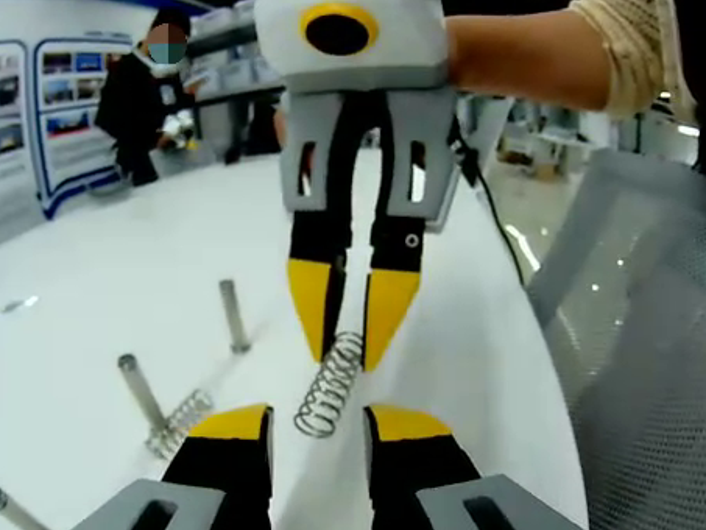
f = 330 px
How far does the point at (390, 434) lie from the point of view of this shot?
That's 0.088 meters.

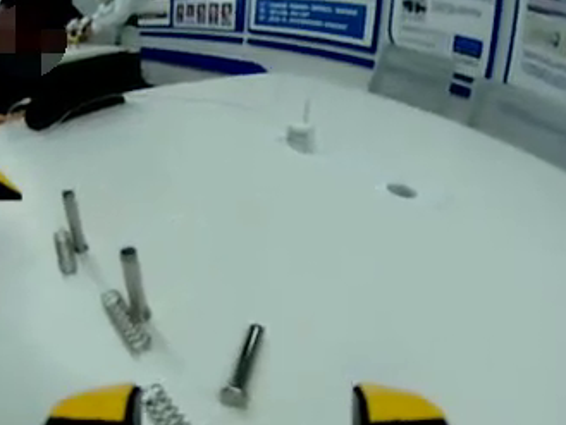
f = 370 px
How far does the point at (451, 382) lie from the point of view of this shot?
That's 0.211 meters.

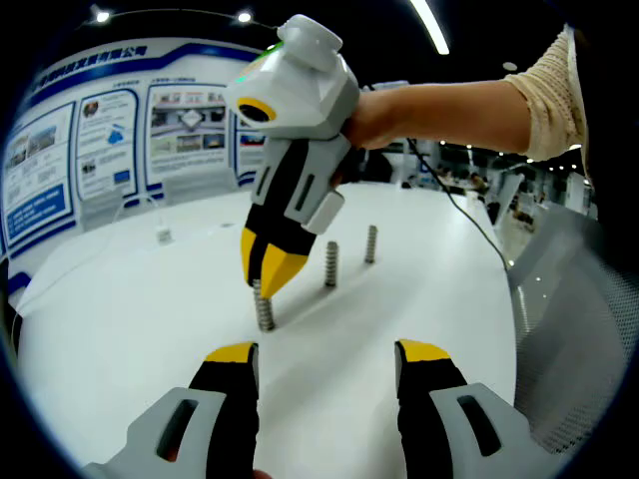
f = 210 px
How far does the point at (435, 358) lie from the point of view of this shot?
That's 0.082 meters.

